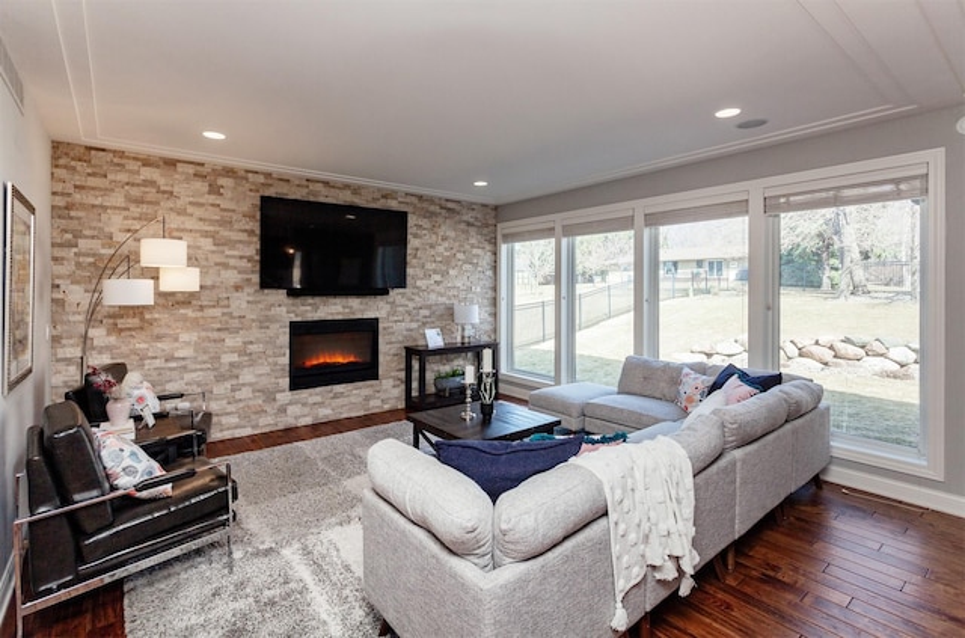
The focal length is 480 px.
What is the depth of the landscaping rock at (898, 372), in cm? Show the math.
Edges: (878, 374), (919, 374)
Actual span ≈ 30.0 cm
Span in pixels = 919 - 878 = 41 px
Depth = focal length · actual span / span in pixels = 480 · 30.0 / 41 = 351.2 cm
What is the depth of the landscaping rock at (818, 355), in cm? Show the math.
Edges: (802, 348), (833, 359)
Actual span ≈ 27.4 cm
Span in pixels = √((833 - 802)² + (359 - 348)²) = 33 px
Depth = focal length · actual span / span in pixels = 480 · 27.4 / 33 = 398.5 cm
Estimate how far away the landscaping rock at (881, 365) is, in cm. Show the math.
Edges: (860, 363), (901, 369)
Actual span ≈ 31.9 cm
Span in pixels = √((901 - 860)² + (369 - 363)²) = 41 px
Depth = focal length · actual span / span in pixels = 480 · 31.9 / 41 = 373.5 cm
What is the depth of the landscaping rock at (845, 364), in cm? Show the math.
Edges: (828, 362), (859, 365)
Actual span ≈ 25.3 cm
Span in pixels = √((859 - 828)² + (365 - 362)²) = 31 px
Depth = focal length · actual span / span in pixels = 480 · 25.3 / 31 = 391.7 cm
